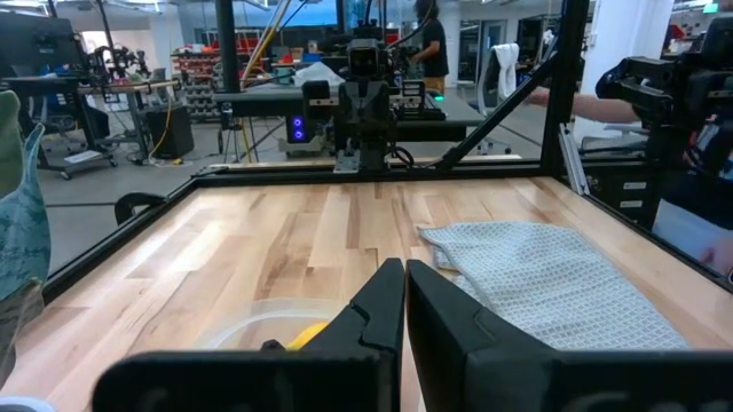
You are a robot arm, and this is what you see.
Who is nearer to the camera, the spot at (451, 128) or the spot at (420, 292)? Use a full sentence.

Looking at the spot at (451, 128) and the spot at (420, 292), the camera sits closer to the spot at (420, 292).

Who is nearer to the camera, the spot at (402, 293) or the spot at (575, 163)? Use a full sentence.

Looking at the spot at (402, 293) and the spot at (575, 163), the camera sits closer to the spot at (402, 293).

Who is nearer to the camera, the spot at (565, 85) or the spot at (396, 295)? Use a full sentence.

Looking at the spot at (565, 85) and the spot at (396, 295), the camera sits closer to the spot at (396, 295).

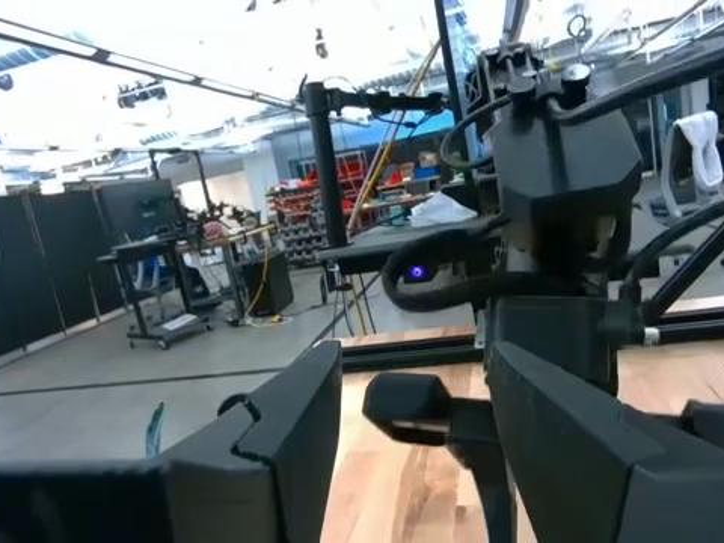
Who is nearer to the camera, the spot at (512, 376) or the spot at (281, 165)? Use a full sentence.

Looking at the spot at (512, 376) and the spot at (281, 165), the camera sits closer to the spot at (512, 376).

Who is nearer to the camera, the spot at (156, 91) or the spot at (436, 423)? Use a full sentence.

Looking at the spot at (156, 91) and the spot at (436, 423), the camera sits closer to the spot at (436, 423).

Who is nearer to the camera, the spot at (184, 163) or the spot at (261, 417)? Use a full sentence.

Looking at the spot at (184, 163) and the spot at (261, 417), the camera sits closer to the spot at (261, 417).

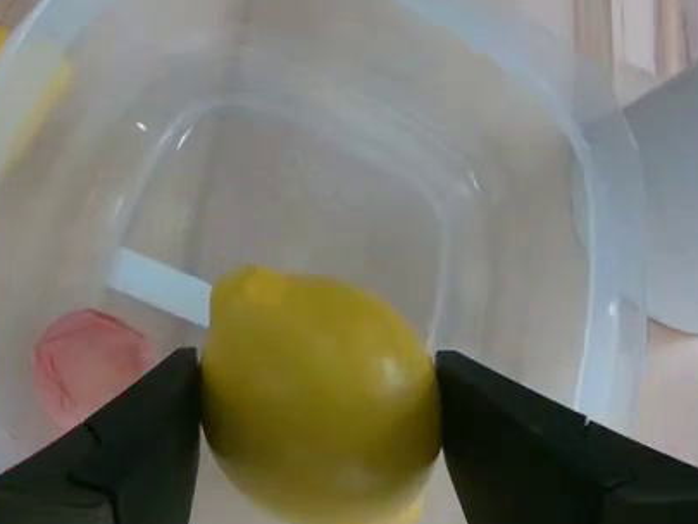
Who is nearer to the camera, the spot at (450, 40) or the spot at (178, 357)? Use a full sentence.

Looking at the spot at (450, 40) and the spot at (178, 357), the camera sits closer to the spot at (178, 357).

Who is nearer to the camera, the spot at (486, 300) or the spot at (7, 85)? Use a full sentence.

Looking at the spot at (486, 300) and the spot at (7, 85), the camera sits closer to the spot at (7, 85).

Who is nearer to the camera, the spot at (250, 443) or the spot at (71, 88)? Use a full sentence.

Looking at the spot at (250, 443) and the spot at (71, 88), the camera sits closer to the spot at (250, 443).

